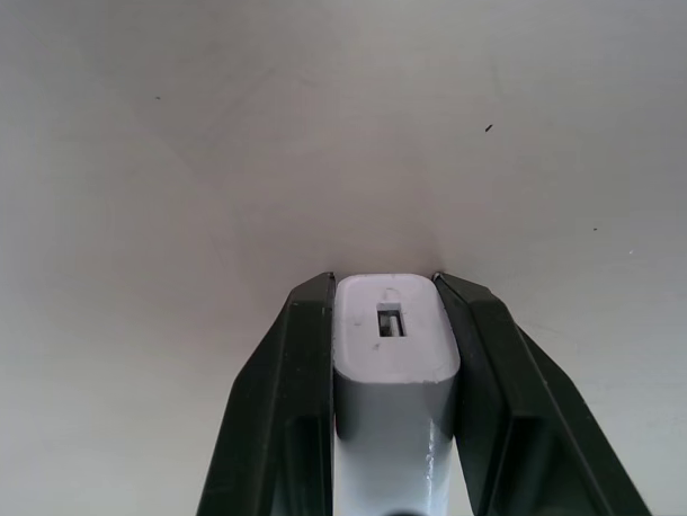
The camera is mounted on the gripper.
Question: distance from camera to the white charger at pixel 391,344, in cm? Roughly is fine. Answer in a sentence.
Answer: The white charger at pixel 391,344 is at a depth of 8 cm.

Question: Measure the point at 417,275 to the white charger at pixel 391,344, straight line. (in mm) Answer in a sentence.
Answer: A string stretched from the point at 417,275 to the white charger at pixel 391,344 would measure 22 mm.

